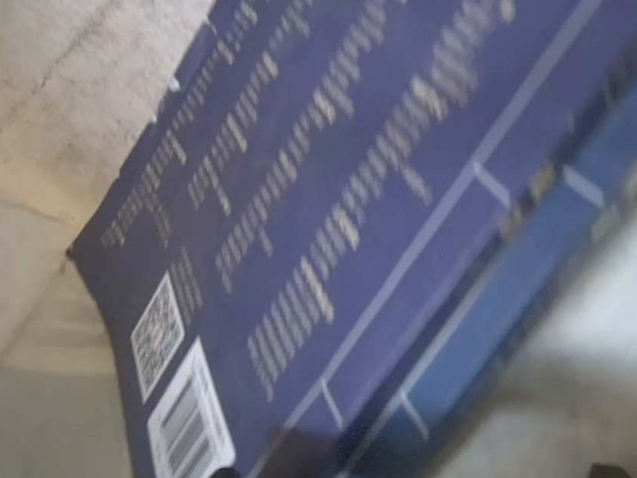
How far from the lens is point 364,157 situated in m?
0.113

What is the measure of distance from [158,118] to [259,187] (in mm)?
60

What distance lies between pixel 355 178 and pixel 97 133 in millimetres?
113

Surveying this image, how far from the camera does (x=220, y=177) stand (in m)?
0.150

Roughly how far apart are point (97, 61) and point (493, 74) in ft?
0.467

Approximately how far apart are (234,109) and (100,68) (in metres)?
0.062

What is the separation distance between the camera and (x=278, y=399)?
12.3cm

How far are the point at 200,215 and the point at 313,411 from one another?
0.064 m

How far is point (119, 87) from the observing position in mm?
184

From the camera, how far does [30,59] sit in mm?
191

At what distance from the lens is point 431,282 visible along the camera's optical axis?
0.328ft

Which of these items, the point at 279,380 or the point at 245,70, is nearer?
the point at 279,380

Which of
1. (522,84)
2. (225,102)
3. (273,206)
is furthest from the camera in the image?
(225,102)

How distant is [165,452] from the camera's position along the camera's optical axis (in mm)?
143

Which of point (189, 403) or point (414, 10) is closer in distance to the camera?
point (414, 10)

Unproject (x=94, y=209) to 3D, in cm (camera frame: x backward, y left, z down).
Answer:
(-19.4, 7.4, -1.1)

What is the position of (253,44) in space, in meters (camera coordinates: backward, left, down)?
(-0.149, 0.018, -0.052)

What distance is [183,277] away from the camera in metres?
0.153

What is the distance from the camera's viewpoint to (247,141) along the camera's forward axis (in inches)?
5.67

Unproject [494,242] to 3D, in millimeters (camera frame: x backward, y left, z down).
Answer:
(-92, -33, 1)

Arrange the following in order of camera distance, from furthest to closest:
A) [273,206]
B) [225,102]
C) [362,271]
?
[225,102] → [273,206] → [362,271]

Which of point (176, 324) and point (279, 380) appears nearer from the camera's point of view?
point (279, 380)

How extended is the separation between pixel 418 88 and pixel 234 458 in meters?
0.089
